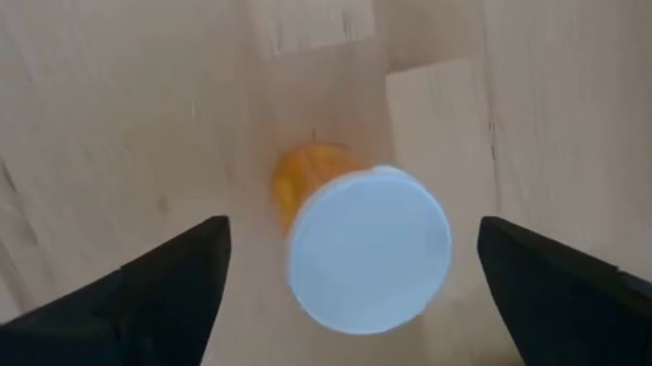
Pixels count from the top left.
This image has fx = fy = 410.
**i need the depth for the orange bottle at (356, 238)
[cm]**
Roughly 10.1 centimetres from the viewpoint.

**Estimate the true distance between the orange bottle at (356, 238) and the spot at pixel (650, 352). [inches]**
They're about 2.3 inches apart.

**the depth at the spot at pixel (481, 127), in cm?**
Close to 17.5 centimetres.

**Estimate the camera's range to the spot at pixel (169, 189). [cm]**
The camera is 15.5 centimetres from the spot at pixel (169, 189).

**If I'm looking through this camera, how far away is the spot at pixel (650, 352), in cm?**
Its depth is about 6.2 centimetres.

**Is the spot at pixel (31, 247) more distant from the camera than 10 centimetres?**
Yep.

